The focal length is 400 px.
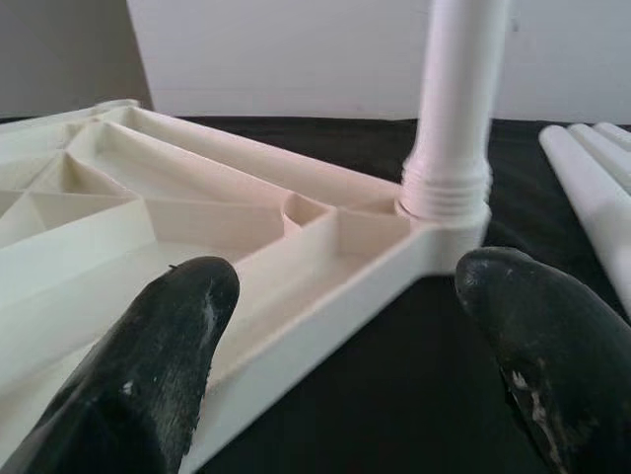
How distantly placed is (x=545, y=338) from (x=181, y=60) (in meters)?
0.62

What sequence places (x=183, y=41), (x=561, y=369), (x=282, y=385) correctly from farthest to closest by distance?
(x=183, y=41) → (x=282, y=385) → (x=561, y=369)

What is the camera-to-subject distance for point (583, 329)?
0.208 feet

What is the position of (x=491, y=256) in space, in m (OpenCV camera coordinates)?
(0.040, 0.006, 0.089)

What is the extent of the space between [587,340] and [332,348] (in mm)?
109

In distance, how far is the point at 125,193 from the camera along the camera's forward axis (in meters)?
0.23

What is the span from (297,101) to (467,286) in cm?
49.8

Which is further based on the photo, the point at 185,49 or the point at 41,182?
the point at 185,49

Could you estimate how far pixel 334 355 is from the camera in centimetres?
15.9

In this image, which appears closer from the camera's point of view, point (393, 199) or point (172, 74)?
point (393, 199)

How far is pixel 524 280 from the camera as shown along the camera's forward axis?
7.7cm

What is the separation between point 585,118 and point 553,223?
293mm

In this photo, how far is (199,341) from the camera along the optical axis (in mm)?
72

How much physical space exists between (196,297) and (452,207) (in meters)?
0.16

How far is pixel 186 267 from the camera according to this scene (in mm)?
81

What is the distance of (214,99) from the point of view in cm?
58.4

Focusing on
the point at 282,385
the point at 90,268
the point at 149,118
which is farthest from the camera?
the point at 149,118

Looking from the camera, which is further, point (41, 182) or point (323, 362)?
point (41, 182)

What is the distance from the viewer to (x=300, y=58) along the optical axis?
1.719ft

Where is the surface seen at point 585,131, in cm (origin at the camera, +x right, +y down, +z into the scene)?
(25.9, -9.4, 37.5)

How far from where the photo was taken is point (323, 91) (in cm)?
53.2

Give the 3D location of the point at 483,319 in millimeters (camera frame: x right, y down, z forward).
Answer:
(37, 19, 86)
